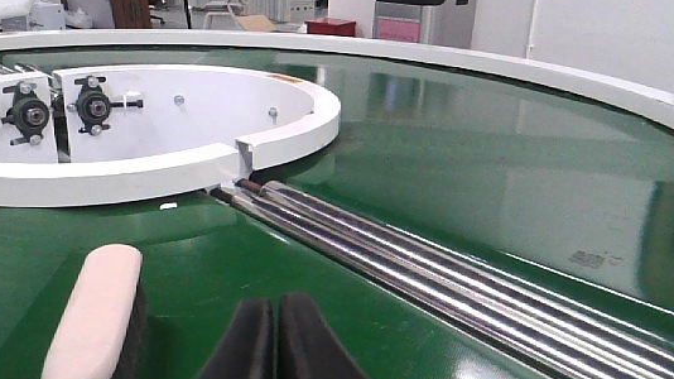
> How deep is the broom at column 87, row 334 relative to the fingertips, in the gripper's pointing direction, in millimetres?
Roughly 179 millimetres ahead of the tips.
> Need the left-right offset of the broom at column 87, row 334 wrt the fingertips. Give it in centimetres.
It comes to 9.5 centimetres to the left.
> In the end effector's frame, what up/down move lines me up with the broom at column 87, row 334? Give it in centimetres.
You'd move 12.0 centimetres down.
